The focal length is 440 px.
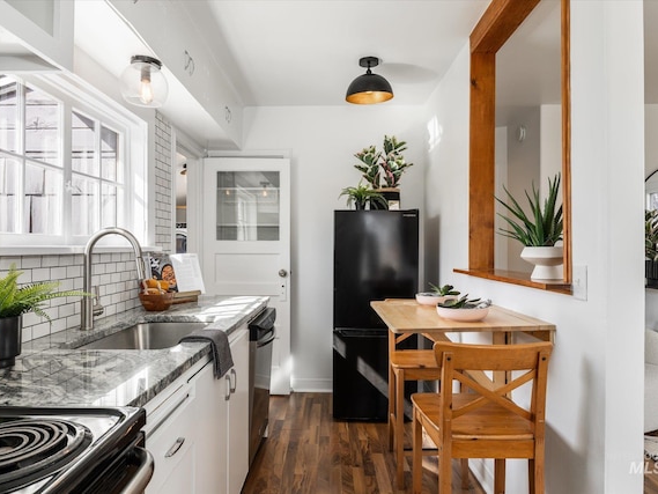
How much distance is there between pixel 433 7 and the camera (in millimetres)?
2365

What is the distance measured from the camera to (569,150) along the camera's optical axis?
165 centimetres

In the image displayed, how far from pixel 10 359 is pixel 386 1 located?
227 centimetres

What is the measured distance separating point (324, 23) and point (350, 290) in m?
1.83

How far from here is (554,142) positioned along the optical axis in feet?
12.9

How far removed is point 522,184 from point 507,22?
2.32 m

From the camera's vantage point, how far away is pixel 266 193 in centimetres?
391

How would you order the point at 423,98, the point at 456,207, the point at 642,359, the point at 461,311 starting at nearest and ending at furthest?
the point at 642,359
the point at 461,311
the point at 456,207
the point at 423,98

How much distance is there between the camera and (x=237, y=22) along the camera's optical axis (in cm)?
251

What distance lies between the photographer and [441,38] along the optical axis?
273 centimetres

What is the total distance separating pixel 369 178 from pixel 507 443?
2326mm

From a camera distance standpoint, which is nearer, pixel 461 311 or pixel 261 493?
pixel 461 311

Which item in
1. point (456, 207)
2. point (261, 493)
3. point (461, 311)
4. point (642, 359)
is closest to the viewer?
point (642, 359)

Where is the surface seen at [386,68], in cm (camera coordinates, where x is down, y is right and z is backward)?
(-130, 42, -320)

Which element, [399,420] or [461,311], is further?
[399,420]

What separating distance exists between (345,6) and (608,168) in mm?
1604

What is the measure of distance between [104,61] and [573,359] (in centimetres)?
235

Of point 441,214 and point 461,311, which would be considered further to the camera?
point 441,214

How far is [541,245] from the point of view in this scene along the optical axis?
1847 mm

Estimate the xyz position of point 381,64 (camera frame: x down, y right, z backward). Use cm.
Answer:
(-129, 37, -312)

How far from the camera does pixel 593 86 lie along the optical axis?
1.50 metres

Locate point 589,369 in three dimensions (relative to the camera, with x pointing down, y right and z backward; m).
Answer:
(0.42, 0.88, -1.51)

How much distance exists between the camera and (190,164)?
12.7 feet
